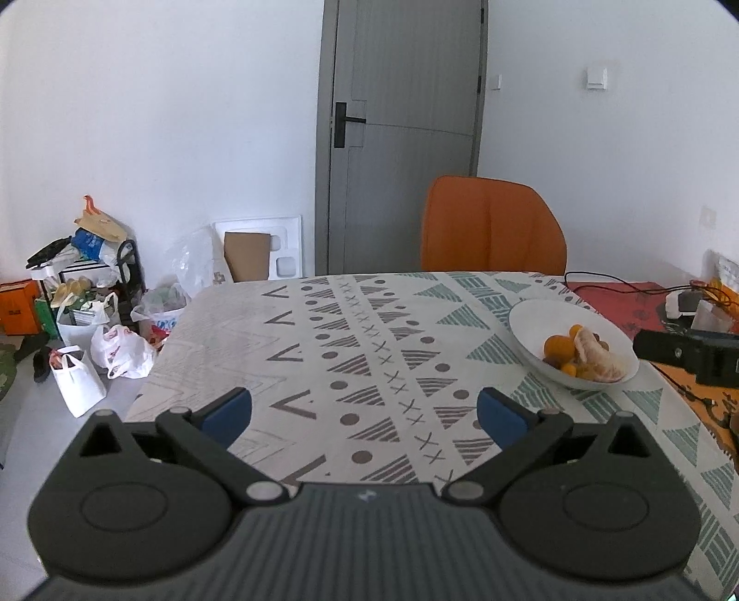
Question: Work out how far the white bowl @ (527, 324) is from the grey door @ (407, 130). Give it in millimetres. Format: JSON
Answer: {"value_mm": 1474}

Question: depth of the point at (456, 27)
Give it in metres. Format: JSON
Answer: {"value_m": 1.333}

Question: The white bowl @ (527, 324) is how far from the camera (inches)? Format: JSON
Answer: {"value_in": 17.9}

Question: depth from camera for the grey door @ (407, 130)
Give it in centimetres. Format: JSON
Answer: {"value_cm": 158.9}

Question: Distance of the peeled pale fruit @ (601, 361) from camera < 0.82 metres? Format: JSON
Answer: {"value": true}

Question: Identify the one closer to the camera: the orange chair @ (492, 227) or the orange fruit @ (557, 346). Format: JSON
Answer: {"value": "orange fruit"}

